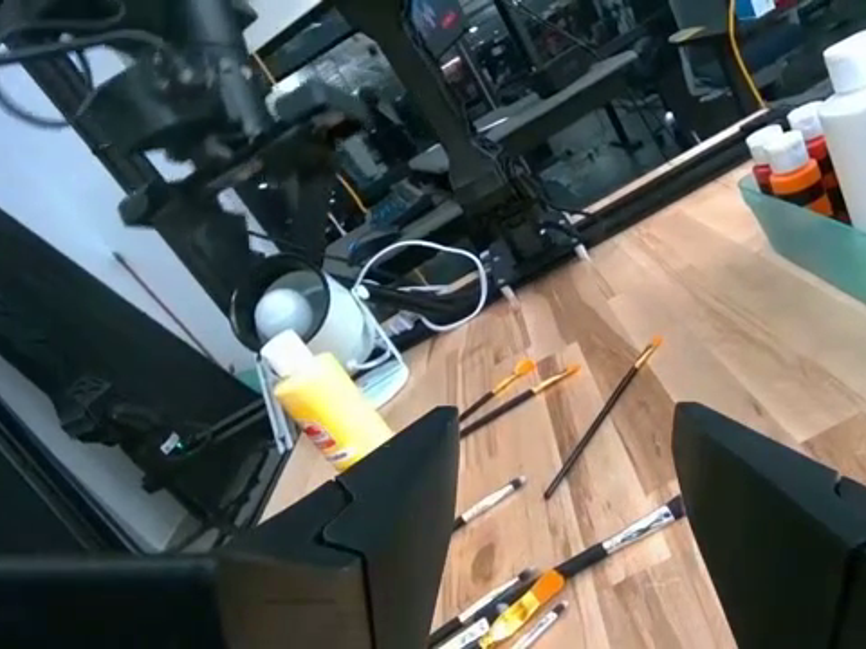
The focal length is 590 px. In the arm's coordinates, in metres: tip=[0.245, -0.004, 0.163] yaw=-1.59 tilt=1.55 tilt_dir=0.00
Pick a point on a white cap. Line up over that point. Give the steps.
White cap: at (856, 56)
Where the gripper would land: below the picture
Offset right in the picture ≈ 0.175 m
Offset up in the picture ≈ 0.232 m
Picture right, in the arm's axes = (cos(yaw), sin(yaw)) = (cos(-1.59), sin(-1.59)) = (-0.019, -1.000)
Picture up, in the arm's axes = (-sin(yaw), cos(yaw)) = (1.000, -0.019)
Move = offset right × picture right + offset up × picture up = 0.175 × (-0.019, -1.000) + 0.232 × (1.000, -0.019) = (0.229, -0.179) m
Goal = tip + move = (0.245, -0.004) + (0.229, -0.179) = (0.474, -0.183) m
Length of the move = √(0.229² + (-0.179)²) = 0.291 m
Lined up to begin with (within 0.02 m)? 0.291 ≥ 0.02, so no
